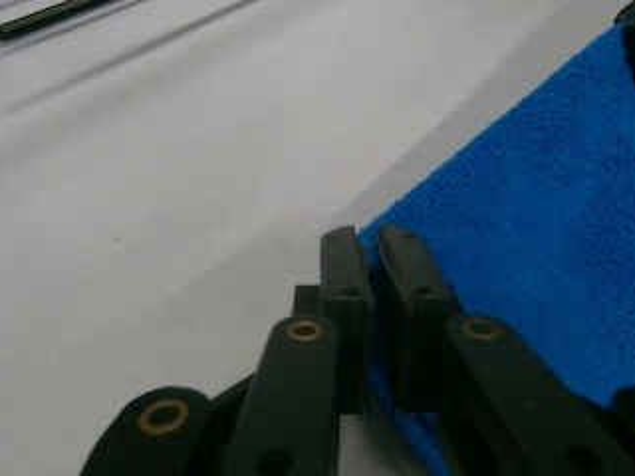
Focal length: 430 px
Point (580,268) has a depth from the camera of 11 cm.
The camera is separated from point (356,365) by 8 cm.
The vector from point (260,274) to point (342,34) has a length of 10 cm.
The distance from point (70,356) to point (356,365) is 7 cm.
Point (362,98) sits 15 cm from the camera.
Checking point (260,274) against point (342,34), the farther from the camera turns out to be point (342,34).
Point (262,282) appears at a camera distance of 11 cm.
